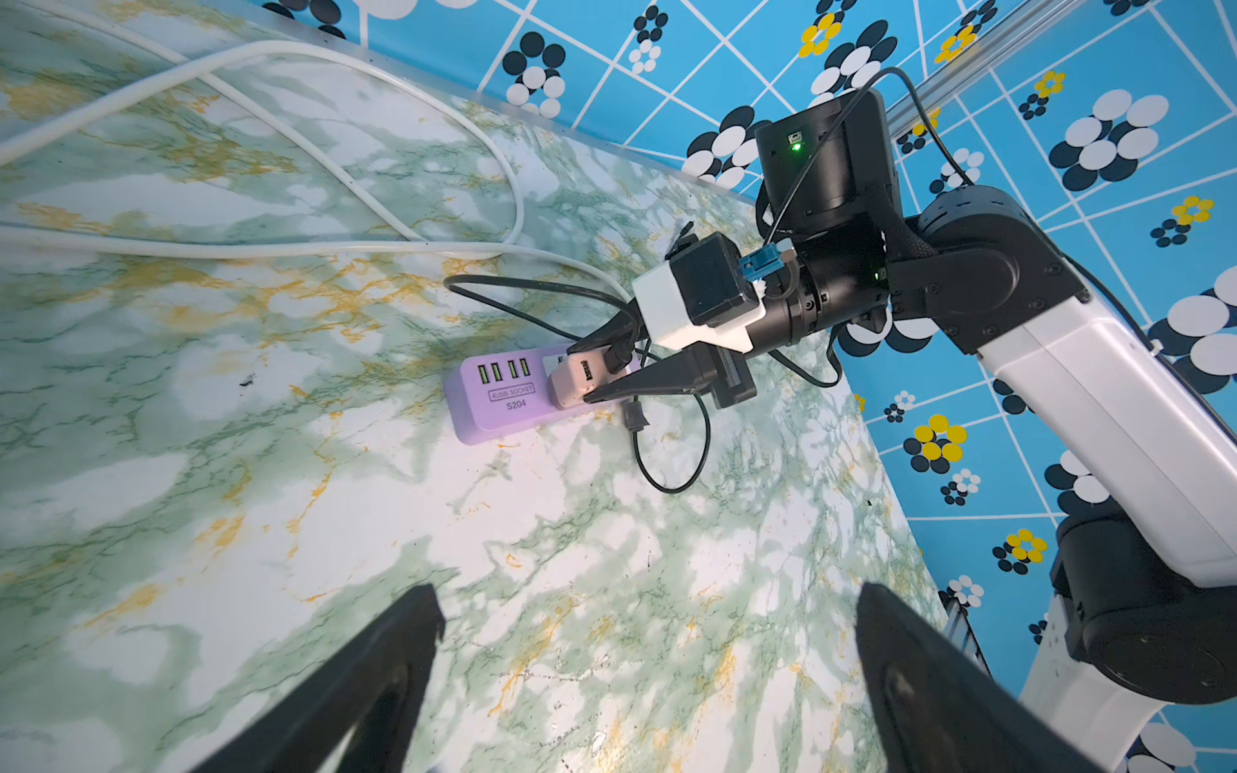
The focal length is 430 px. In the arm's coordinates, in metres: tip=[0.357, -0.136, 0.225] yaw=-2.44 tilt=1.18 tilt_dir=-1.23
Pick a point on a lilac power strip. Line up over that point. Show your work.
Lilac power strip: pixel (500, 397)
Going straight down, the gripper lands at: (383, 644)
Error right in the picture ≈ 0.026 m
Error up in the picture ≈ 0.133 m
Picture right, in the arm's axes = (cos(yaw), sin(yaw)) = (cos(-2.44), sin(-2.44)) = (-0.764, -0.645)
Picture up, in the arm's axes = (-sin(yaw), cos(yaw)) = (0.645, -0.764)
Move = error right × picture right + error up × picture up = 0.026 × (-0.764, -0.645) + 0.133 × (0.645, -0.764) = (0.066, -0.118) m
Goal = tip + move = (0.357, -0.136) + (0.066, -0.118) = (0.423, -0.254) m
Distance to move = √(0.066² + (-0.118)²) = 0.135 m
Lined up to begin with (within 0.02 m)? 0.135 ≥ 0.02, so no
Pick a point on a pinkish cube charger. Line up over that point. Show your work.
Pinkish cube charger: pixel (575, 378)
Going straight down, the gripper lands at: (383, 644)
Error right in the picture ≈ 0.053 m
Error up in the picture ≈ 0.136 m
Picture right, in the arm's axes = (cos(yaw), sin(yaw)) = (cos(-2.44), sin(-2.44)) = (-0.764, -0.645)
Picture up, in the arm's axes = (-sin(yaw), cos(yaw)) = (0.645, -0.764)
Move = error right × picture right + error up × picture up = 0.053 × (-0.764, -0.645) + 0.136 × (0.645, -0.764) = (0.047, -0.138) m
Goal = tip + move = (0.357, -0.136) + (0.047, -0.138) = (0.404, -0.274) m
Distance to move = √(0.047² + (-0.138)²) = 0.146 m
Lined up to begin with (within 0.02 m)? 0.146 ≥ 0.02, so no
